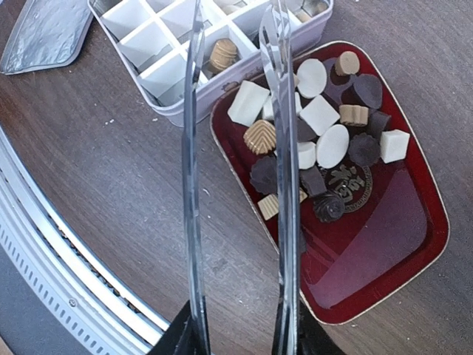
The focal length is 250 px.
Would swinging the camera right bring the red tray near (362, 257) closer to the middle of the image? Yes
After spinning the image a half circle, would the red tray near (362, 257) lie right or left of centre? Left
